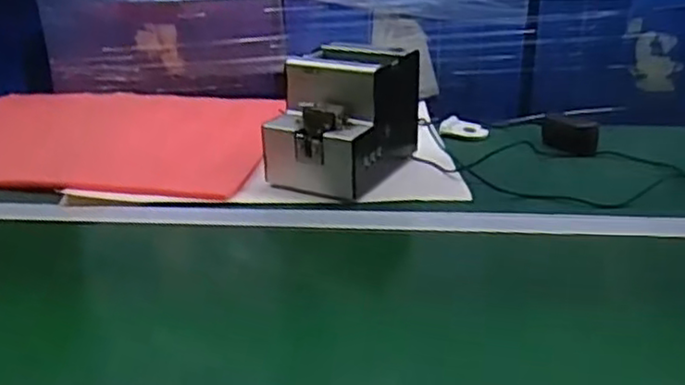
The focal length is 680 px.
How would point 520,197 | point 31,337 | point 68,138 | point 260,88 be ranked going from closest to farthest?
point 520,197, point 68,138, point 260,88, point 31,337

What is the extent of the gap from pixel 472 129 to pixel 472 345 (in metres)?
0.46

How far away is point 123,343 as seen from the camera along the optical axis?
1.41 meters

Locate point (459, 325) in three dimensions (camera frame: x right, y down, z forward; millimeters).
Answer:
(218, 247, 1272)

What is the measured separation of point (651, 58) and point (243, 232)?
0.80 m

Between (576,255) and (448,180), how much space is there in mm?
507

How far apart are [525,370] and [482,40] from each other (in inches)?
24.14

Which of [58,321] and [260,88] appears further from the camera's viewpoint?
[58,321]

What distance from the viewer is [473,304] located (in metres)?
1.27

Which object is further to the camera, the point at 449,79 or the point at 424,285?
the point at 424,285

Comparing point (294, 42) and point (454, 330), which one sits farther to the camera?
point (454, 330)

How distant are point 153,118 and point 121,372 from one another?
1.936ft

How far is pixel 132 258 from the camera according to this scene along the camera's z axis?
53.94 inches

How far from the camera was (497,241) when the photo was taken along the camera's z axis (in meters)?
1.25

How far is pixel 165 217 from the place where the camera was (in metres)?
0.84

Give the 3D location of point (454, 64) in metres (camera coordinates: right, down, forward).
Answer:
(0.188, -0.215, 1.145)

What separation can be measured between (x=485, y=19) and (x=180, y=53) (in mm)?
509

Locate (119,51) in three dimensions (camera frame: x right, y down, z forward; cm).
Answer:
(-37.9, -24.0, 116.5)

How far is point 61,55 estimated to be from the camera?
1176 millimetres

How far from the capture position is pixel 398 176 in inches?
33.78

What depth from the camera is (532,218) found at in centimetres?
78.2

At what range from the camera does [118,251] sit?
1.35m

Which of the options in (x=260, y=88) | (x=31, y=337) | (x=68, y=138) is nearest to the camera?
(x=68, y=138)
